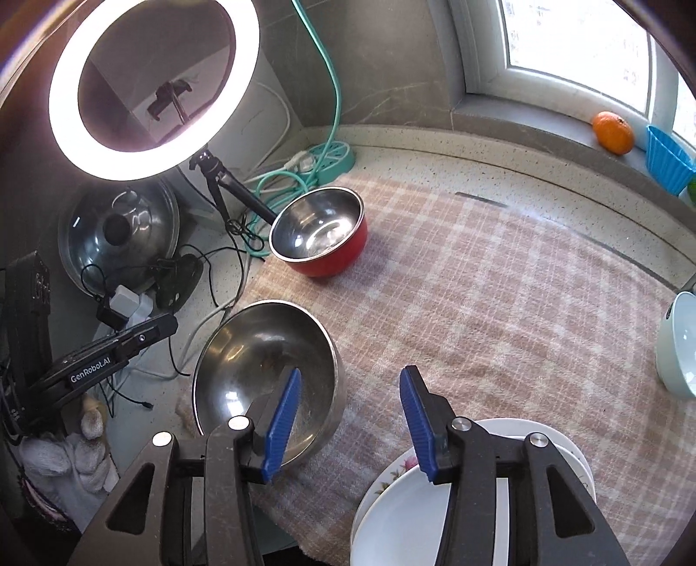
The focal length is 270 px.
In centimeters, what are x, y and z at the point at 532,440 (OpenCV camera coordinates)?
(5.7, 4.3, 6.1)

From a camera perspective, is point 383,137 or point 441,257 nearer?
point 441,257

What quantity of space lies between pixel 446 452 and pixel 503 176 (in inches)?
16.83

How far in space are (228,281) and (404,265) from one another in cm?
29.1

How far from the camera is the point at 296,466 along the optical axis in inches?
8.65

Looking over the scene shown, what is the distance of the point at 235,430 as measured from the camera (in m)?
0.07

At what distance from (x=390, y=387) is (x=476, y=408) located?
79 millimetres

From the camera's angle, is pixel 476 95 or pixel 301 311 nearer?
pixel 301 311

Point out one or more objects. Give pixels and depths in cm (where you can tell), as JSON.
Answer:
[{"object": "pale green bowl", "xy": [681, 344]}, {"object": "orange", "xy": [614, 133]}, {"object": "lit ring light", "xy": [152, 87]}, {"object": "pink-and-beige checked towel", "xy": [500, 305], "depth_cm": 22.9}, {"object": "speckled stone counter", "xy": [500, 170], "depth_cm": 35.1}]

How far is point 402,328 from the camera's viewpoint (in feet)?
0.82

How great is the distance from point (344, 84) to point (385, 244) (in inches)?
13.60

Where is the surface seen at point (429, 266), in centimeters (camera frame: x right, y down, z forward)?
(8.4, -3.8, 27.3)

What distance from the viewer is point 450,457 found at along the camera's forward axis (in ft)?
0.22

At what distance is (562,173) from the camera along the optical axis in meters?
0.28

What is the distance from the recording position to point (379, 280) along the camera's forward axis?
0.932ft

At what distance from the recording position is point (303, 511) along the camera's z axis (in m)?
0.20

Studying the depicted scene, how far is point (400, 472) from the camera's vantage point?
17.1 centimetres

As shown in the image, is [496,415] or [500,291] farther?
[500,291]
